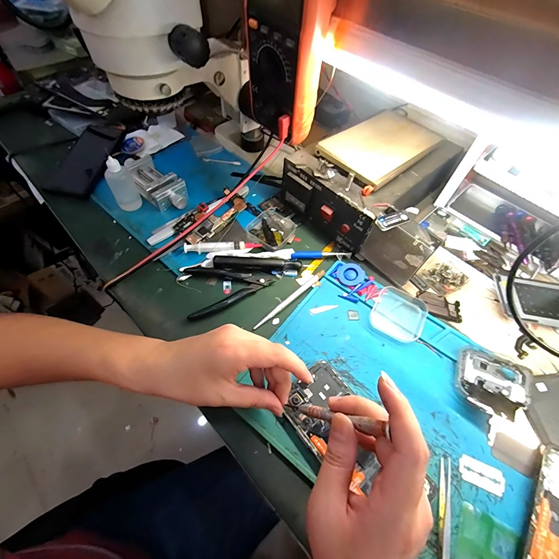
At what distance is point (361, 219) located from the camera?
37.8cm

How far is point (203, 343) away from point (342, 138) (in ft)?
1.192

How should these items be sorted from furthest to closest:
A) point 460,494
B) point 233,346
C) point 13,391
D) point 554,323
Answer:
point 13,391
point 554,323
point 460,494
point 233,346

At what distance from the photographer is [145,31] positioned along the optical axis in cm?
29.1

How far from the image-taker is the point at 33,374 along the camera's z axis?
285 millimetres

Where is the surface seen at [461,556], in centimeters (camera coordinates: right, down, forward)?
(16.1, 24.4, 24.9)

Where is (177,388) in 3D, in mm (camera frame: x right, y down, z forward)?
(-91, 97, 250)

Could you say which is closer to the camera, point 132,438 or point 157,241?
point 157,241

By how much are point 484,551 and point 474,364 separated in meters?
0.170

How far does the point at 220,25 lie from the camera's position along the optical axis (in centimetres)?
77.9

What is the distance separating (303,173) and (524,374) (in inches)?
14.44

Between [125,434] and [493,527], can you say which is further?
[125,434]

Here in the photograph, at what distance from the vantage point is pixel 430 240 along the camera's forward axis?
354mm

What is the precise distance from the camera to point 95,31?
28.4 cm

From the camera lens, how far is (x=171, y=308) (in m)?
0.373

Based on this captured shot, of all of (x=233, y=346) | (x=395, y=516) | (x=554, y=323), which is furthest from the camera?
(x=554, y=323)

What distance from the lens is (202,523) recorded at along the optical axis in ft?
1.441

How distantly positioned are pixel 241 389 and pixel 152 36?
372 mm

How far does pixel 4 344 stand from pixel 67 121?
1.671 feet

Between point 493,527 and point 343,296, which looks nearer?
point 493,527

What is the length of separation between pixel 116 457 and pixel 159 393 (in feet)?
3.076

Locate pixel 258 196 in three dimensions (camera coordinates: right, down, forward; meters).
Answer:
(-0.037, -0.147, 0.503)

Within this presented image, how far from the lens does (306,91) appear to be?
0.997 feet
